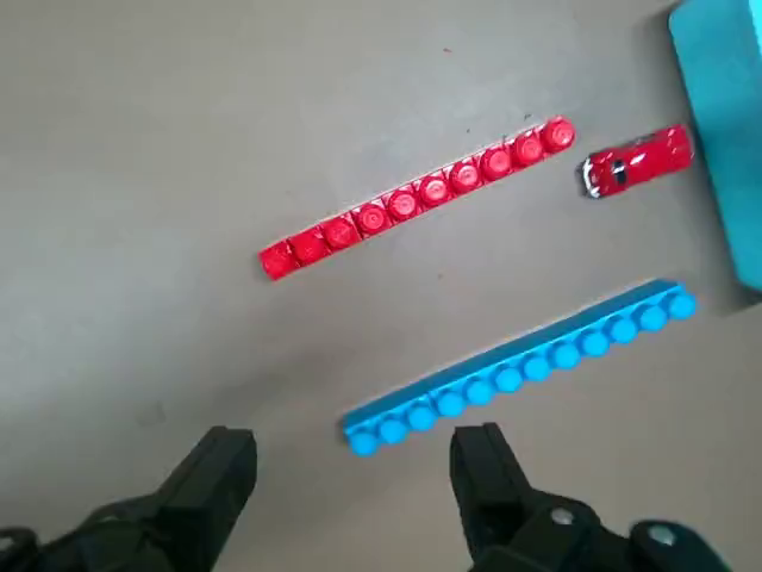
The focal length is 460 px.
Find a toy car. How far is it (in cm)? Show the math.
Position in the image: (660, 154)
Edge pixels: (630, 143), (643, 181)
Span in pixels = sqrt((643 - 630)^2 + (181 - 143)^2) = 40 px
Actual span: about 4.0 cm
Depth = focal length * actual span / span in pixels = 460 * 4.0 / 40 = 46.0 cm
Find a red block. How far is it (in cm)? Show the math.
Position in the image: (279, 261)
Edge pixels: (263, 268), (292, 253)
Span in pixels = sqrt((292 - 263)^2 + (268 - 253)^2) = 33 px
Actual span: about 3.0 cm
Depth = focal length * actual span / span in pixels = 460 * 3.0 / 33 = 41.8 cm
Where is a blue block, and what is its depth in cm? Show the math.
Position in the image: (411, 410)
Edge pixels: (346, 438), (686, 292)
Span in pixels = sqrt((686 - 346)^2 + (438 - 292)^2) = 370 px
Actual span: about 37.2 cm
Depth = focal length * actual span / span in pixels = 460 * 37.2 / 370 = 46.2 cm
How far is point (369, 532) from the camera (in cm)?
54.0
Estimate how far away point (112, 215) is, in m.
0.451
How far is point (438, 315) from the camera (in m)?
0.493
